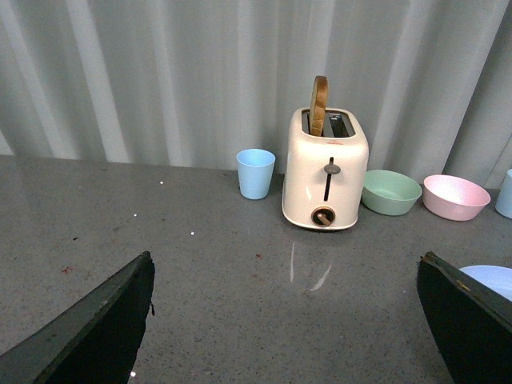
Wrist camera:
How much farther forward along the gripper's pointing direction is the toaster than the fingertips? -> Roughly 37.1 centimeters.
Is the toaster sitting left or right of the fingertips? -> Right.
